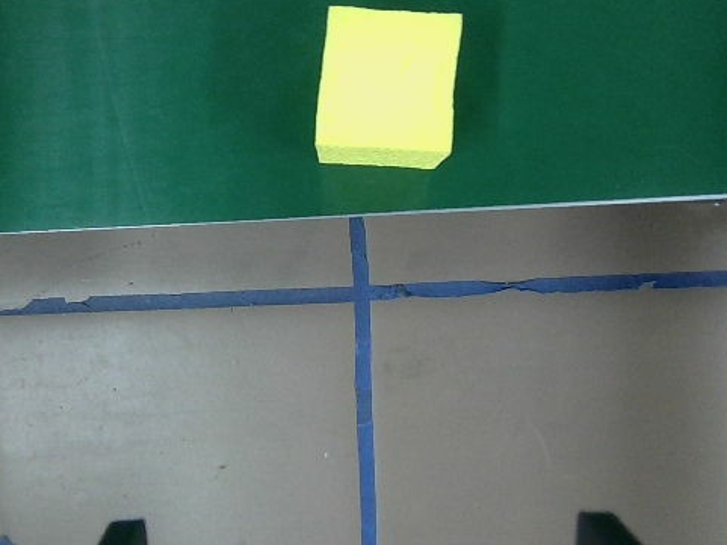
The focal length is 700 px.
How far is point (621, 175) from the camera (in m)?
0.366
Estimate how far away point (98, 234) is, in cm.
46.0
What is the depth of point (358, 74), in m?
0.330
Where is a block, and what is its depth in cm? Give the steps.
Pixel: (384, 113)
Edge pixels: (383, 165), (393, 11)
Apparent size = sqrt((393 - 383)^2 + (165 - 11)^2) = 154 px
True size: about 7.3 cm
Depth = focal length * true size / apparent size = 700 * 7.3 / 154 = 33.2 cm
